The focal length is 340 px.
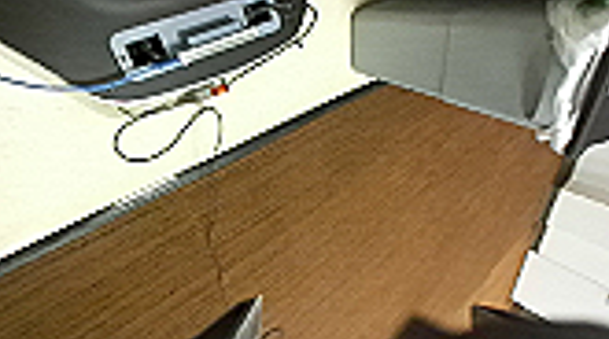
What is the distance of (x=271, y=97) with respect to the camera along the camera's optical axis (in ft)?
3.104

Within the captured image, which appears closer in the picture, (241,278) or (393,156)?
(241,278)

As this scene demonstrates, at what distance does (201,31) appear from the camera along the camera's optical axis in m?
0.426

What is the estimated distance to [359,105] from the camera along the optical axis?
3.911 ft

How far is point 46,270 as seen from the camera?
2.415ft

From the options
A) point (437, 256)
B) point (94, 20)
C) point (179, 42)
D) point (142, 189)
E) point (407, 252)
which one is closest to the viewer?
point (94, 20)

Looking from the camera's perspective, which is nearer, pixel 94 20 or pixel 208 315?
pixel 94 20

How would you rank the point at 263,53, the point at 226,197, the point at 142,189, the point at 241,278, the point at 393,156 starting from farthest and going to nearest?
1. the point at 393,156
2. the point at 241,278
3. the point at 226,197
4. the point at 142,189
5. the point at 263,53

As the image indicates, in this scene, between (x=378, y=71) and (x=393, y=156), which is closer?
(x=378, y=71)

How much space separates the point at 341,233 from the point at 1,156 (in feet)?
3.639

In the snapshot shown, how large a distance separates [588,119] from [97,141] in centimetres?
97.0

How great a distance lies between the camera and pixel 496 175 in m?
2.436

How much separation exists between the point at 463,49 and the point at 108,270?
99.4 centimetres

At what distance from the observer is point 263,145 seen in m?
0.988

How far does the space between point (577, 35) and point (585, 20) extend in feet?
0.080

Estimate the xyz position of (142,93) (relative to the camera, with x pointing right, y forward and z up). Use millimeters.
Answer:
(-195, 403, 91)

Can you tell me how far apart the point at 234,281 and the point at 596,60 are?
42.21 inches

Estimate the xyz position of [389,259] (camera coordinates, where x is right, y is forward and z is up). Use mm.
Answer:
(460, 1811, -491)

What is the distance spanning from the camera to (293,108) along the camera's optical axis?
101.3cm

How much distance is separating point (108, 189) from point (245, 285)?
0.575m

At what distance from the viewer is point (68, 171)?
2.330 feet

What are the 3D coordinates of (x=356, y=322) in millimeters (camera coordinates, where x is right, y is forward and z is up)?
(283, 1829, -839)

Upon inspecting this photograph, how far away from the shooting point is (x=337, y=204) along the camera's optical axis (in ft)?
4.344
